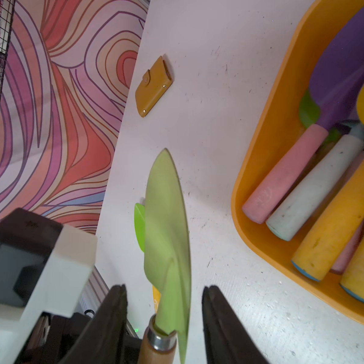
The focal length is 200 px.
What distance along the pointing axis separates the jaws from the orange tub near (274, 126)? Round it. 0.16 m.
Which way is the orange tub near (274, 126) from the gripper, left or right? Right.
